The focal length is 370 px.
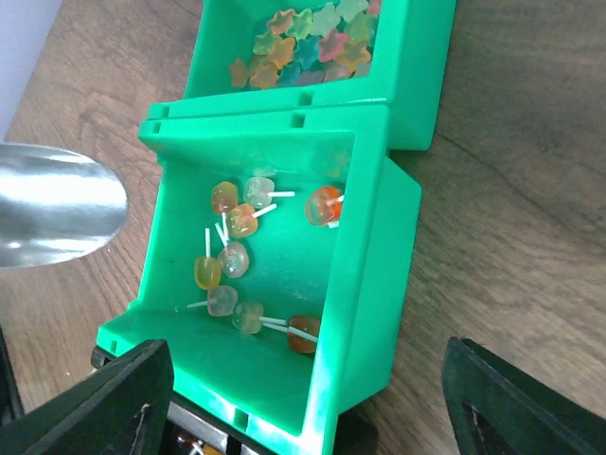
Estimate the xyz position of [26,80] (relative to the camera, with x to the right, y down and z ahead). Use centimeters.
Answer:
(-41.9, -22.4, 55.7)

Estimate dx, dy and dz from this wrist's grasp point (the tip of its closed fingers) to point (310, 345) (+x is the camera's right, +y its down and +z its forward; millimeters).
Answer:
(3, 29, 104)

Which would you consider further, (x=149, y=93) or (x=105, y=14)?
(x=105, y=14)

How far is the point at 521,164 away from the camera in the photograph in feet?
0.544

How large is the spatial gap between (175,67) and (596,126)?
0.315 m

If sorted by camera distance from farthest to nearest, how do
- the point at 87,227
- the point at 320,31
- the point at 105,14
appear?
1. the point at 105,14
2. the point at 320,31
3. the point at 87,227

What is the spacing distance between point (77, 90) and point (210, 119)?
379 mm

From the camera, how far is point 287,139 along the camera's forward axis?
0.149m

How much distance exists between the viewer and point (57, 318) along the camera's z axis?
1.264 ft

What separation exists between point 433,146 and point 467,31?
6.2 centimetres

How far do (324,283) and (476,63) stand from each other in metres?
0.139

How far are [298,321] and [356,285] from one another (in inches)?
3.89

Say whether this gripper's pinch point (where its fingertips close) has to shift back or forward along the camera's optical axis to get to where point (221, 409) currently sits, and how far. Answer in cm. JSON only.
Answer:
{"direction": "forward", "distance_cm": 4.3}

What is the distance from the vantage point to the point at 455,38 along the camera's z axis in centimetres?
19.2

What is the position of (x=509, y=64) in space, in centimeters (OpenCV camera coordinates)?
(10.0, -7.8, 17.5)

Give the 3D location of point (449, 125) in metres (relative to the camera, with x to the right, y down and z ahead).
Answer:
(0.075, -0.052, 0.187)

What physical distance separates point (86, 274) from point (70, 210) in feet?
0.720

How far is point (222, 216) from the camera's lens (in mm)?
253

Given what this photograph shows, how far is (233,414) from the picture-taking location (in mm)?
134

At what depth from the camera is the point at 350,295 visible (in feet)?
0.380

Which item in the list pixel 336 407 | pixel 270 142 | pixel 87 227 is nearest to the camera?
pixel 336 407

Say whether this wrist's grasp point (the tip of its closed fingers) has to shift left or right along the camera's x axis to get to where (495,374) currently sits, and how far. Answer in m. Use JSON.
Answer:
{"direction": "right", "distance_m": 0.036}

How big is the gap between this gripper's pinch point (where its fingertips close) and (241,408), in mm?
53

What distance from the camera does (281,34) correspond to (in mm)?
252

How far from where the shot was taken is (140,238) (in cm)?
32.2

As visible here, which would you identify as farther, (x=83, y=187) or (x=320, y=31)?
(x=320, y=31)
